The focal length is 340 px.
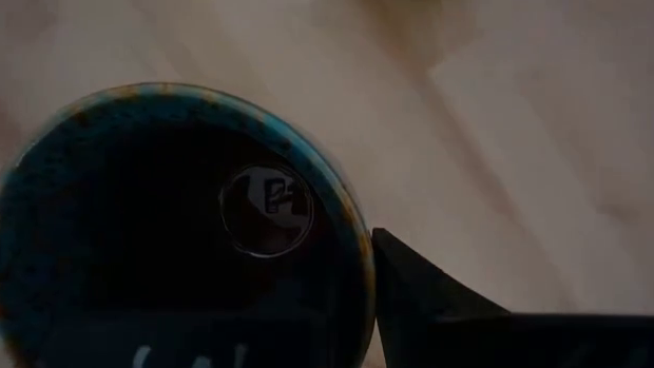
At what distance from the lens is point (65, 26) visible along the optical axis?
0.230m

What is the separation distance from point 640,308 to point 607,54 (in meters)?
0.170

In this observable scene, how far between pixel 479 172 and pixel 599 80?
99 millimetres

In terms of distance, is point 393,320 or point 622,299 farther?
point 622,299

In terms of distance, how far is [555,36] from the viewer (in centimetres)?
22.1

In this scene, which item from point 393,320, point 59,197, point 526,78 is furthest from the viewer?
point 526,78

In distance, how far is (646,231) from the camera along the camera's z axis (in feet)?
0.732

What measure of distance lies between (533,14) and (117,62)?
0.278 metres

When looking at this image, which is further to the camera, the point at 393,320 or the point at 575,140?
the point at 575,140

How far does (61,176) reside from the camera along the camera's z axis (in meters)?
0.095

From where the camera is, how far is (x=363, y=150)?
226 mm

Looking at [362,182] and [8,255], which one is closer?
[8,255]

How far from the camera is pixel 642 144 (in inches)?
8.74

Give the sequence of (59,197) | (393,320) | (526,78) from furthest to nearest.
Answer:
(526,78)
(59,197)
(393,320)

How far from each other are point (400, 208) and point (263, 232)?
9.9 cm

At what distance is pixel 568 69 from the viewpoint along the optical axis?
0.727 ft

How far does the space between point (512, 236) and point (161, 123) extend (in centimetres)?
21.8

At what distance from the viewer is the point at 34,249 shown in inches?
3.68

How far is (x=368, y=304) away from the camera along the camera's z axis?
8.5 cm

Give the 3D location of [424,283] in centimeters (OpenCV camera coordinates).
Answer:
(2.0, 2.0, 6.9)

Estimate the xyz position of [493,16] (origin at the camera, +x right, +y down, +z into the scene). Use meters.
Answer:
(0.109, -0.110, 0.222)

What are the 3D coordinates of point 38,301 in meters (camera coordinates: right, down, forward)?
(-0.080, 0.032, 0.093)

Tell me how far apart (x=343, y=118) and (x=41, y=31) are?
0.212 meters
